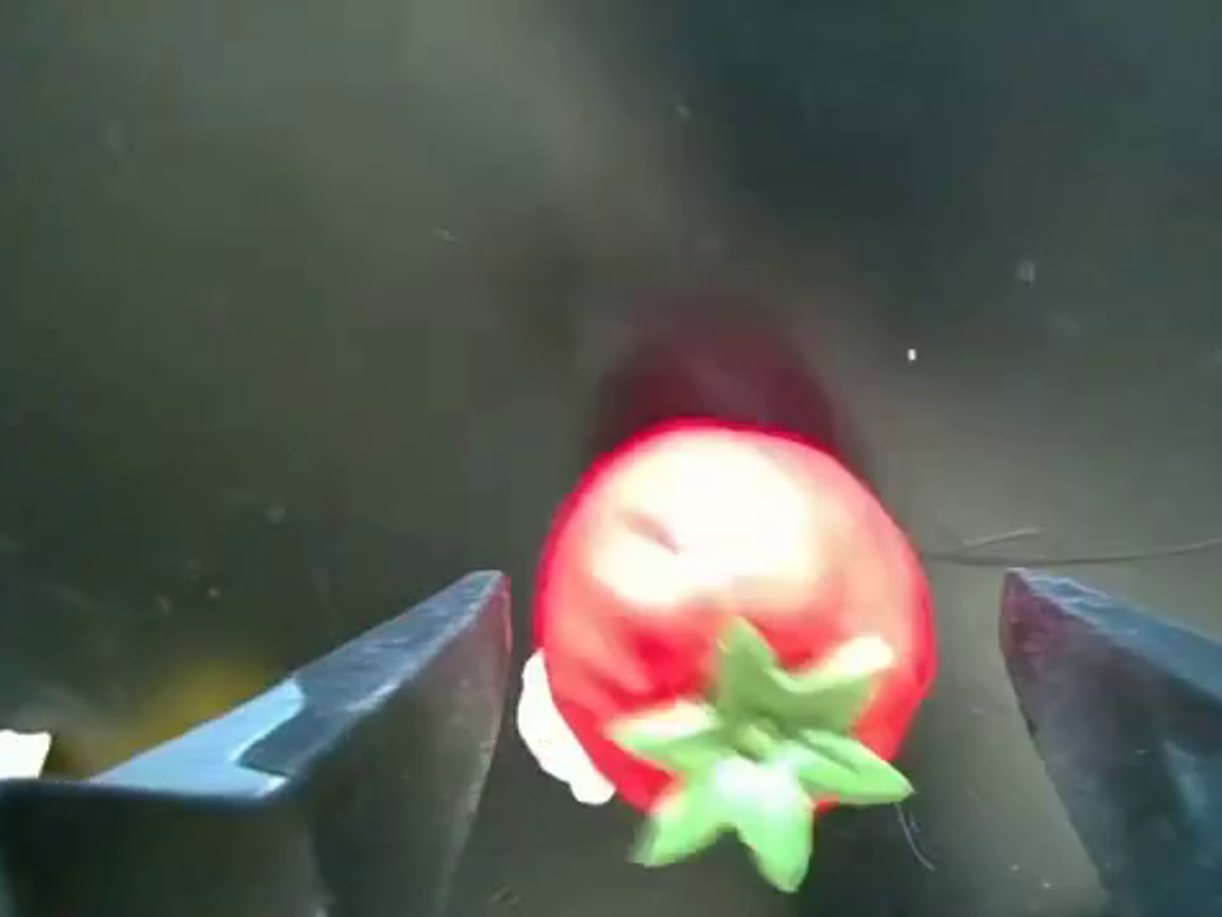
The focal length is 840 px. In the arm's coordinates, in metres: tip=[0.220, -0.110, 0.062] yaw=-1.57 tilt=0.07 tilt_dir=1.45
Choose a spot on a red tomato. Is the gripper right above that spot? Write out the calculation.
Red tomato: pixel (738, 640)
Where the gripper would land: (767, 546)
Offset right in the picture ≈ -0.004 m
Offset up in the picture ≈ -0.010 m
Picture right, in the arm's axes = (cos(yaw), sin(yaw)) = (cos(-1.57), sin(-1.57)) = (0.001, -1.000)
Picture up, in the arm's axes = (-sin(yaw), cos(yaw)) = (1.000, 0.001)
Move = offset right × picture right + offset up × picture up = -0.004 × (0.001, -1.000) + (-0.010) × (1.000, 0.001) = (-0.010, 0.004) m
New position = tip + move = (0.220, -0.110) + (-0.010, 0.004) = (0.210, -0.106) m
Length of the move = √((-0.010)² + 0.004²) = 0.011 m
Lined up (within 0.02 m)? 0.011 < 0.02, so yes
